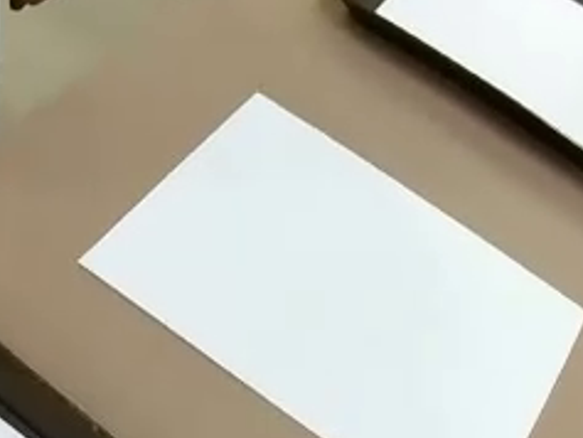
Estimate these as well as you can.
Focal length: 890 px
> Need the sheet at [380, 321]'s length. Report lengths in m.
0.297 metres end to end.
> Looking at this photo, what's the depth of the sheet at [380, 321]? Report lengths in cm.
It's roughly 57.1 centimetres from the lens.
